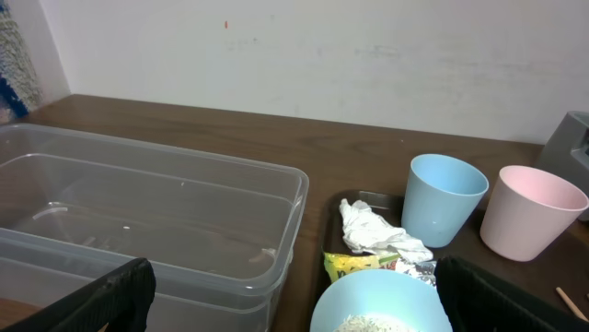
Out of the pink cup seen at column 537, row 203 and the blue cup seen at column 451, row 206, the one positioned farther from the gripper's fingertips is the pink cup.
Horizontally, the blue plate seen at column 381, row 291 falls on this side of the gripper in the photo: right
Looking at the image, the blue plate seen at column 381, row 291 is positioned relative to the pink cup seen at column 537, row 203 in this vertical direction: down.
